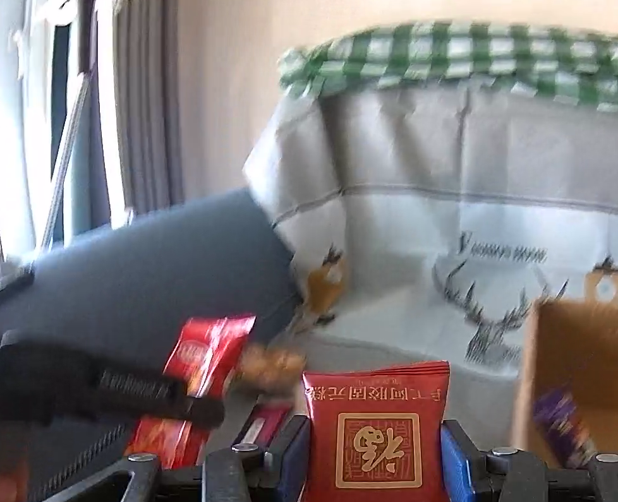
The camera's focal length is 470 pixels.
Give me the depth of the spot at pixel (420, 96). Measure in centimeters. 67.2 cm
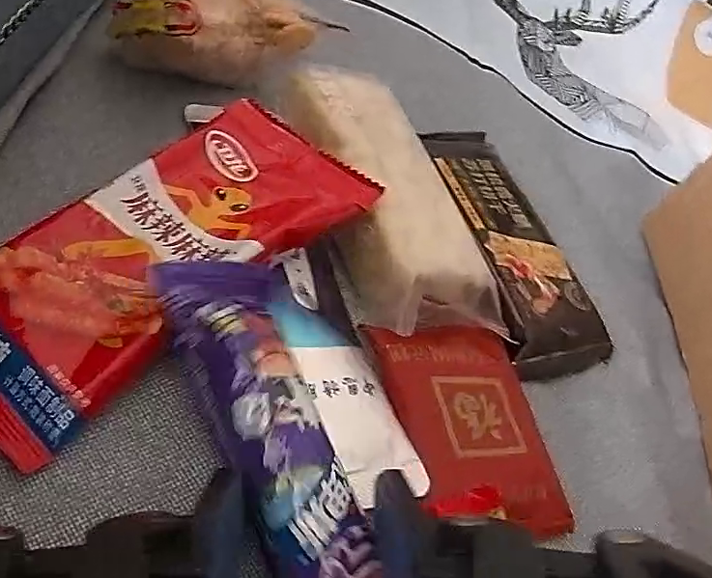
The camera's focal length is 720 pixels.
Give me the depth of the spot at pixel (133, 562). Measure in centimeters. 8.2 cm
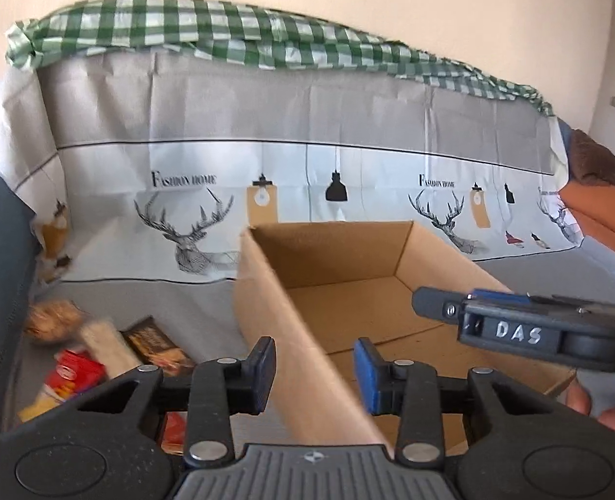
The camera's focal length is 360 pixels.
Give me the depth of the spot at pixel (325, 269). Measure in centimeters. 52.9 cm
